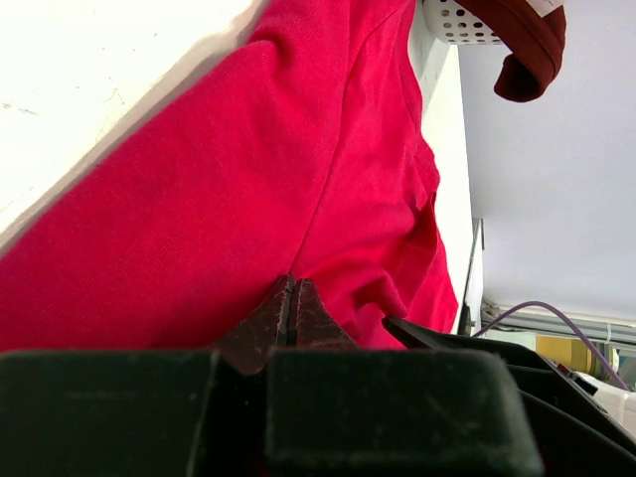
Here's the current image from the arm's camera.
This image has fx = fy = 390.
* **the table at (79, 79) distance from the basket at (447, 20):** 31.4 centimetres.
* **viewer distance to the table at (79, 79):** 7.8 centimetres.
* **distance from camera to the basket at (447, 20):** 30.9 centimetres.
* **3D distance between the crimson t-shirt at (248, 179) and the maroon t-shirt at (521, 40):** 25.1 centimetres.
